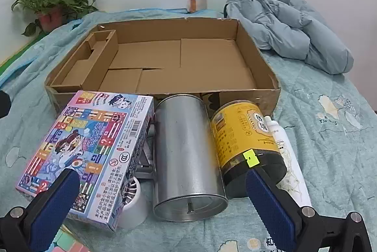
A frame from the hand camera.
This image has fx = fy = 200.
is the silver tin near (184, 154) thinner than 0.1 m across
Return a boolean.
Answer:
true
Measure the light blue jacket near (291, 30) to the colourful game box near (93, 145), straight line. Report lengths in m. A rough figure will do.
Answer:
0.59 m
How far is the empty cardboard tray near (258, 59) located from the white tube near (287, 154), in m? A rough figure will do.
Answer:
0.22 m
